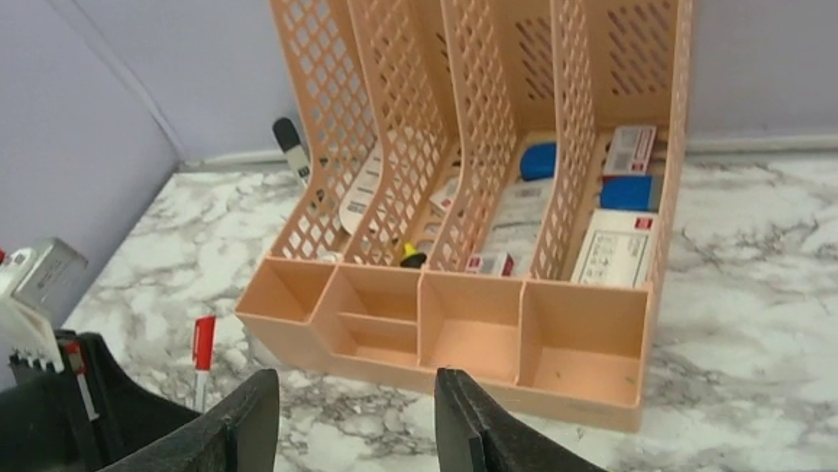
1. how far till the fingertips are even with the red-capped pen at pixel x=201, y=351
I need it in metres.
The fingertips would come level with the red-capped pen at pixel x=201, y=351 after a forward move of 0.168 m.
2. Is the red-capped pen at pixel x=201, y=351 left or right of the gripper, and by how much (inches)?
The side-to-side move that centers the gripper on the red-capped pen at pixel x=201, y=351 is 5.0 in to the left.
